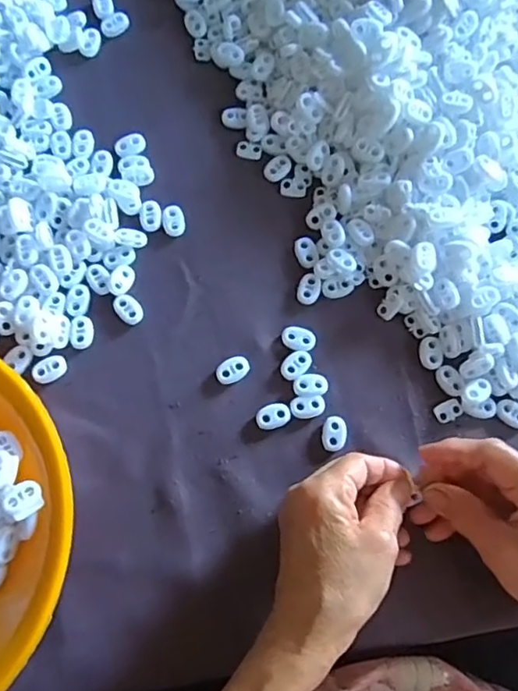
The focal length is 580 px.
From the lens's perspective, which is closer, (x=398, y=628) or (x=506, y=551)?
(x=506, y=551)

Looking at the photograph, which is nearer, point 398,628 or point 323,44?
point 398,628

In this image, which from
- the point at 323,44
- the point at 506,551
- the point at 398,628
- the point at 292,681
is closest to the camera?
the point at 292,681

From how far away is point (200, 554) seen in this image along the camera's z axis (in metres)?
0.357

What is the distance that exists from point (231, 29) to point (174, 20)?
0.157ft

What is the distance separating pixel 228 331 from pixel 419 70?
22.4cm

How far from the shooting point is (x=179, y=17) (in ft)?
1.514

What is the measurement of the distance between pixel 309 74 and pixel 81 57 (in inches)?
7.01

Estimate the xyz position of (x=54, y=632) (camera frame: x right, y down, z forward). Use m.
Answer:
(-0.123, 0.172, 0.342)

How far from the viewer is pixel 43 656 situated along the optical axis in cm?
33.6

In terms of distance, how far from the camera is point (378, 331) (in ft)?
1.310

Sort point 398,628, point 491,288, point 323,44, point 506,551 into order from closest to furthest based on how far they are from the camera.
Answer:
point 506,551, point 398,628, point 491,288, point 323,44

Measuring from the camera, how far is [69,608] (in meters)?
0.346

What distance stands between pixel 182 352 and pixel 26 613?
18.0cm

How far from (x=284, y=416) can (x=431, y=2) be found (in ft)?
1.016

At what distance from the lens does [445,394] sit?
38.8cm

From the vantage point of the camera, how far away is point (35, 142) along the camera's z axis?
42.4cm

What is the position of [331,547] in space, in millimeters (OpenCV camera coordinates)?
(38, 104, 295)

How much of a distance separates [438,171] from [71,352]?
0.910 ft

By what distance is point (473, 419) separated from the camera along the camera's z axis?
0.384 m

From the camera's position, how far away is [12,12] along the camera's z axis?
1.467ft

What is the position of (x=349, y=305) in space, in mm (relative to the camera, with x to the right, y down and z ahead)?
(63, -28, 404)

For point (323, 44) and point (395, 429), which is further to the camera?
point (323, 44)
